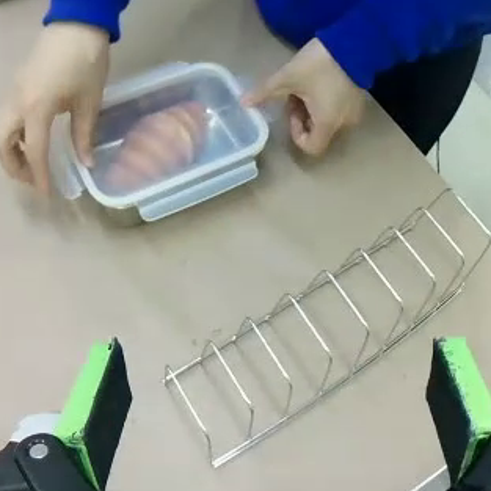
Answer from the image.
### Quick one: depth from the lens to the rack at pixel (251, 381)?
18.7 inches.

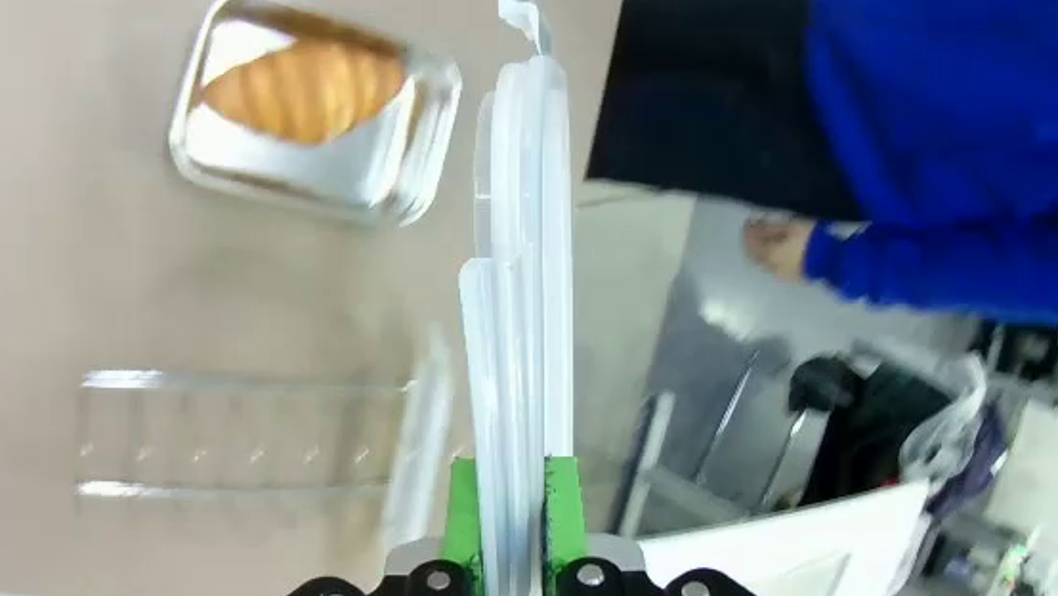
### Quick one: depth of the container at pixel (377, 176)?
19.7 inches.

